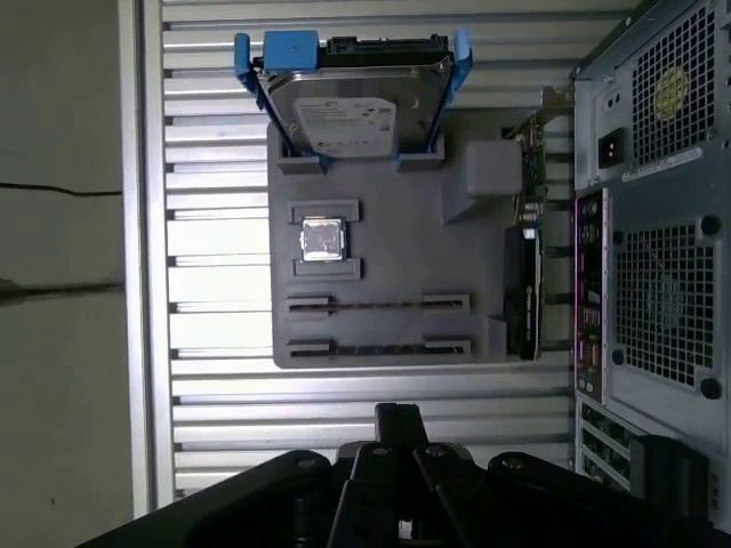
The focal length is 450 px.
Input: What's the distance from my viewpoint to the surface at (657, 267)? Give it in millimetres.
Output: It's 265 mm away.
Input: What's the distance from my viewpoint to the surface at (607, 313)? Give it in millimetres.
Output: I'd say 321 mm.
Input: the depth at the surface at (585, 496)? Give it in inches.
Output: About 3.7 in.
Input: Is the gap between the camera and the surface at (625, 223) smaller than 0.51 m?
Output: Yes
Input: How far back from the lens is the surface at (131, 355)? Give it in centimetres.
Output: Looks like 37.8 cm.
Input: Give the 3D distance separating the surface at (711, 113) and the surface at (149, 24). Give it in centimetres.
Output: Roughly 41.3 cm in a straight line.
